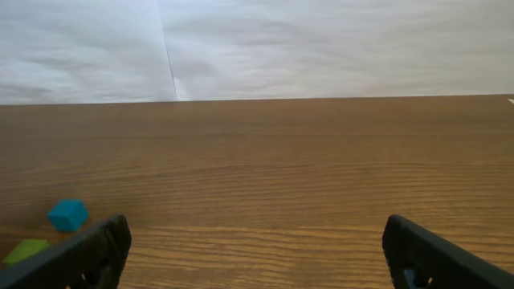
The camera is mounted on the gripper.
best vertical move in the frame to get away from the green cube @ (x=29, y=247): up
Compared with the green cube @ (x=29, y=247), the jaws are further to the right in the image.
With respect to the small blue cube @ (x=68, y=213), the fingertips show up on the right side of the frame.
